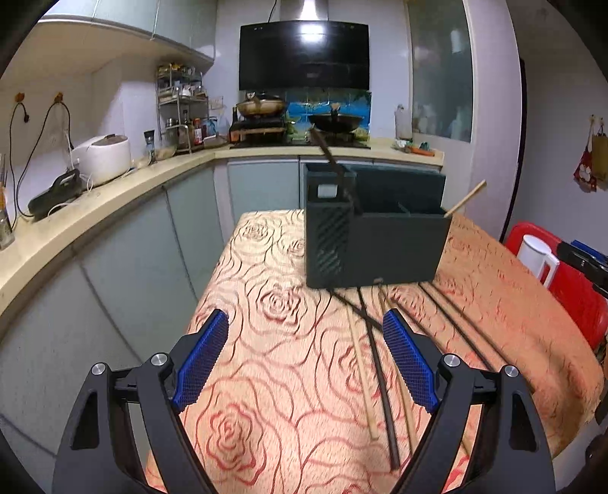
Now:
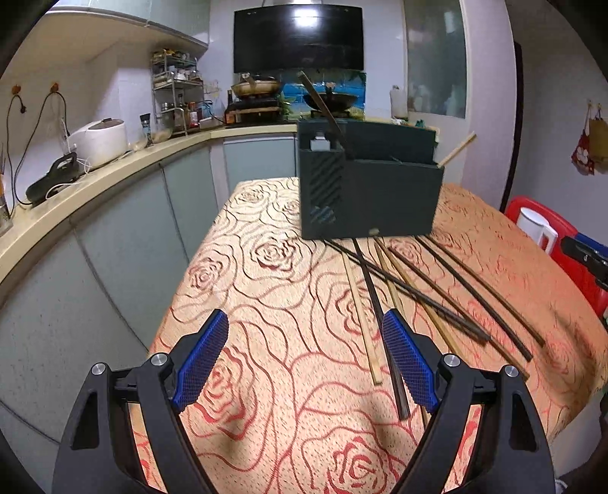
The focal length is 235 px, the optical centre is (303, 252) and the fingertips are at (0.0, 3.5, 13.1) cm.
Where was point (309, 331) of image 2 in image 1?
[313, 389]
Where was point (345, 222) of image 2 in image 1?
[350, 273]
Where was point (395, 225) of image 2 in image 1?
[399, 273]
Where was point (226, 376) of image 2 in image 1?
[237, 430]
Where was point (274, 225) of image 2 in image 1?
[279, 269]
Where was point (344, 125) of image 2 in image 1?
[352, 177]
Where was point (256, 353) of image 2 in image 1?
[264, 409]
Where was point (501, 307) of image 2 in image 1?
[497, 358]
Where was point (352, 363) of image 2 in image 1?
[352, 420]
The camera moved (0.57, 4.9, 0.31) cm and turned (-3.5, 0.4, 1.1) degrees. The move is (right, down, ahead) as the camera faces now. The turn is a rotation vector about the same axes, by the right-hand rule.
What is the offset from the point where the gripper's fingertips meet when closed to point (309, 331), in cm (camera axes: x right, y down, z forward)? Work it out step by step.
Match in image 1: (313, 389)
Lens distortion: too large to triangulate
Estimated depth ≈ 20.4 cm
Right of the camera ≈ 0.5 cm
Down from the camera ≈ 7.2 cm
Offset = (right, down, depth) − fingertips = (0.5, 7.2, 20.4) − (0.0, 3.5, 13.1) = (0.5, 3.7, 7.3) cm
If I closed now, would that point be between the fingertips? no
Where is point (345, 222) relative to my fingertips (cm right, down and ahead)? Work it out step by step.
Match in image 1: (350, 273)
Lens distortion: small
Corrected for the turn = (350, 273) rotated by (3.5, -0.4, -1.1) degrees = (348, 258)
Shift in y = 258 − 222 = 36 px
Pixels from centre = 258 − 252 = 6 px
Depth = (focal length × move down − pixels from centre × move ahead) / shift = (235 × 4.9 − 6 × 0.31) / 36 = (1151.5 − 1.86) / 36 = 1149.64 / 36 = 31.9 cm
Right of the camera = (x − centre x) × depth / focal length = (345 − 303) × 31.9 / 235 = 5.7 cm
Down from the camera = (y − centre y) × depth / focal length = (222 − 252) × 31.9 / 235 = -4.1 cm
Offset = (right, down, depth) − fingertips = (5.7, -4.1, 31.9) − (0.0, 3.5, 13.1) = (5.7, -7.6, 18.8) cm
If I closed now, would that point be between the fingertips? no
